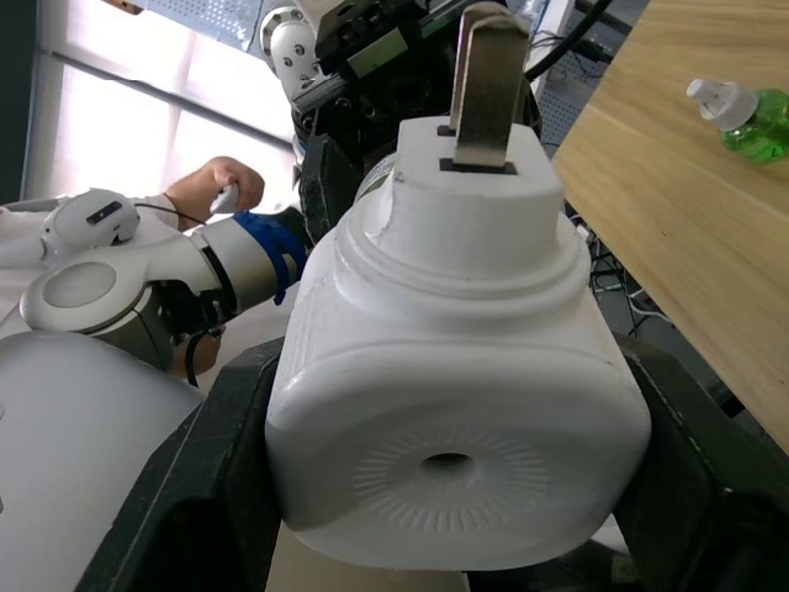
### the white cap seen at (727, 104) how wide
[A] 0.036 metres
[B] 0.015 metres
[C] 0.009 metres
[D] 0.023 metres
[A]

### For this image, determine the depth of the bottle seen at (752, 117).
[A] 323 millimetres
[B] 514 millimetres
[A]

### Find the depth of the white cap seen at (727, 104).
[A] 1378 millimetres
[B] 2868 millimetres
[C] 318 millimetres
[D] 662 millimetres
[C]

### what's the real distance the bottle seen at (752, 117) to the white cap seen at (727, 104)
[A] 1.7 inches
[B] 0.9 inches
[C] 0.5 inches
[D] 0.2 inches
[B]

